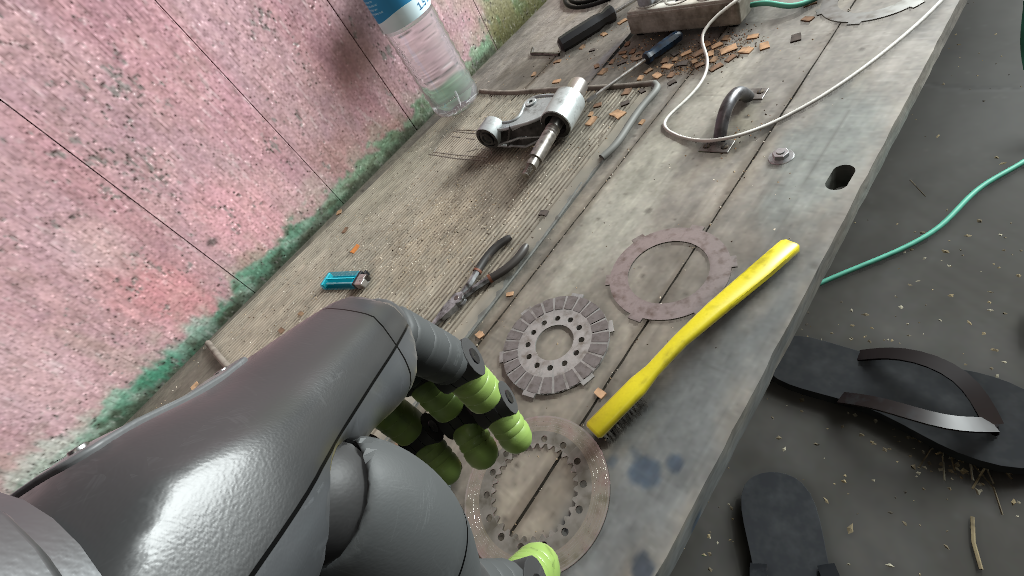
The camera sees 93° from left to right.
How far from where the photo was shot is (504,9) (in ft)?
2.94

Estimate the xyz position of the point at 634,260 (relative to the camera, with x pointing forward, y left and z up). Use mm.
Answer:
(437, -110, 25)

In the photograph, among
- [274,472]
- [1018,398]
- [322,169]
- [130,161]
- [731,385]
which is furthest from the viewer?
[322,169]

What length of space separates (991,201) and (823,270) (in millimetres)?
396

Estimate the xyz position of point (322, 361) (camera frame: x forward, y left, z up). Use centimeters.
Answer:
(10.2, 4.0, -1.5)

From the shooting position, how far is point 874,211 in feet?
2.07

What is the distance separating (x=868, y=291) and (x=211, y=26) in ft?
2.84

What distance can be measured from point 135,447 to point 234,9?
2.417ft

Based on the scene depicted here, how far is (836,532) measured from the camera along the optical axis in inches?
17.65

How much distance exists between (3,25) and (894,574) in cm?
99.3

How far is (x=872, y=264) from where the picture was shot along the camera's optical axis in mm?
589

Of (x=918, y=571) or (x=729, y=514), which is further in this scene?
(x=729, y=514)

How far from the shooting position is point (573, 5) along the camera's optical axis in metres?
0.86

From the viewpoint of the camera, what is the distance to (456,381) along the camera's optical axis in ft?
0.58

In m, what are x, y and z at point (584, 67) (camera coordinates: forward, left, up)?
(0.711, -0.106, 0.322)

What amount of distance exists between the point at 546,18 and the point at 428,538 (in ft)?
3.19

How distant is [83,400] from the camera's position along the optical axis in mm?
630

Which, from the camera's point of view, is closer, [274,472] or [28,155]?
[274,472]

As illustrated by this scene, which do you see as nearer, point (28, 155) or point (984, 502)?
point (984, 502)

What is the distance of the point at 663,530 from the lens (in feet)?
0.97

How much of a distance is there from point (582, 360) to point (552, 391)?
3.5 cm

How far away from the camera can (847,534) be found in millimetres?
444

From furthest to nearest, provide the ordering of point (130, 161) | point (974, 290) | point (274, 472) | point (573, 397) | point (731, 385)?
point (130, 161)
point (974, 290)
point (573, 397)
point (731, 385)
point (274, 472)
